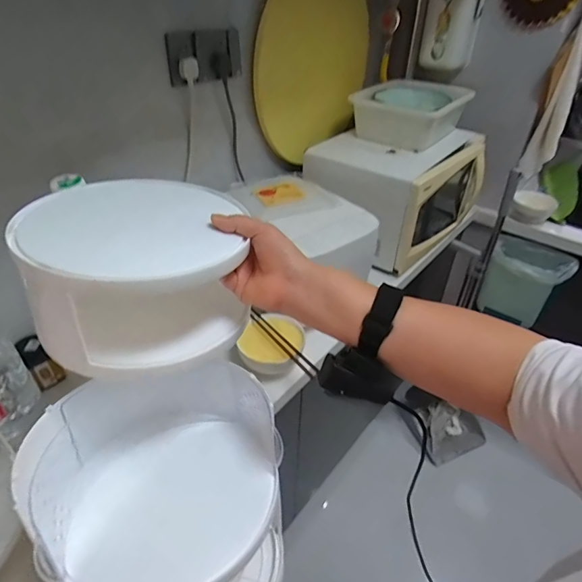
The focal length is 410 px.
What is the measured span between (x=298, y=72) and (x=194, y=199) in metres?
0.977

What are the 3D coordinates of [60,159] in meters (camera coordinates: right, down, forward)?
(-0.416, -0.237, 0.741)

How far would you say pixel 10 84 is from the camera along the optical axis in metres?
0.672

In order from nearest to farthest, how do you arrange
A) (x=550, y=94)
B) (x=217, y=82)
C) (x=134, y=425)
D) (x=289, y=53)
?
(x=134, y=425)
(x=217, y=82)
(x=550, y=94)
(x=289, y=53)

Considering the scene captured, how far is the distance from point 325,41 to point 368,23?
0.142 m

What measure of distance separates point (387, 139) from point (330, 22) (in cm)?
35.8

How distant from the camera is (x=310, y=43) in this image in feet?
3.899

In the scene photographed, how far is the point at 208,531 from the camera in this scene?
429mm

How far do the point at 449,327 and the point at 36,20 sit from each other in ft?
2.556

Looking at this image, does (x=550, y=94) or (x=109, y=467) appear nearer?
(x=109, y=467)

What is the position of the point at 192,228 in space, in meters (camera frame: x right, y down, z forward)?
(-0.108, -0.069, 0.453)

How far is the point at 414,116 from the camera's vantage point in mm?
982

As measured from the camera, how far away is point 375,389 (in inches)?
15.46

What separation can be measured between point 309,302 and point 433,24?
107.0 centimetres

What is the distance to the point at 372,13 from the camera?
1.045 meters

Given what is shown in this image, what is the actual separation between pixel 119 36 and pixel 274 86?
70.6cm

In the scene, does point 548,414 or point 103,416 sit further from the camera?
point 103,416

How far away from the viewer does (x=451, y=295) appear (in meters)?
1.341

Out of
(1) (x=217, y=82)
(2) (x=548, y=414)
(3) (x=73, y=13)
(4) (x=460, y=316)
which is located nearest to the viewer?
(2) (x=548, y=414)

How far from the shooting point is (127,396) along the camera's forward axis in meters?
0.500

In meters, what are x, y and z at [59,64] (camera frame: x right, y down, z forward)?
(-0.393, -0.385, 0.697)

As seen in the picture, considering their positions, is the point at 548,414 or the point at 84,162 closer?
the point at 548,414

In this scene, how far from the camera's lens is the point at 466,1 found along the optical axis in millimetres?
1024
